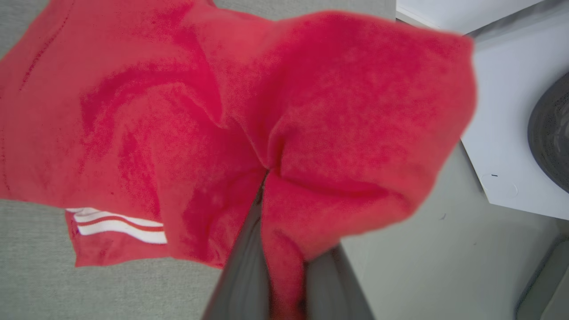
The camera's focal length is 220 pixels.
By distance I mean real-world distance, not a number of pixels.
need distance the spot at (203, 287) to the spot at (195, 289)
6mm

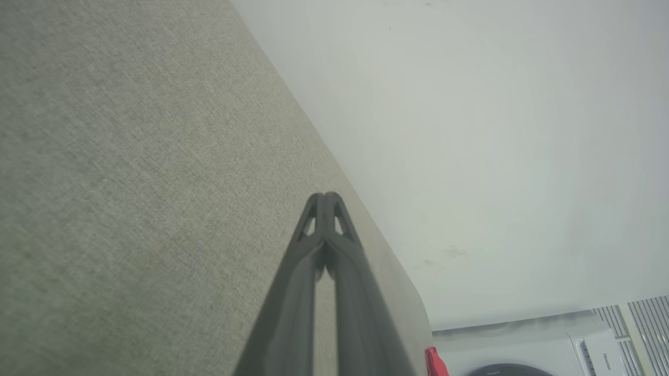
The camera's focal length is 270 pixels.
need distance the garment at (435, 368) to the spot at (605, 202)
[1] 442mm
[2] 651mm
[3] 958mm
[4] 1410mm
2

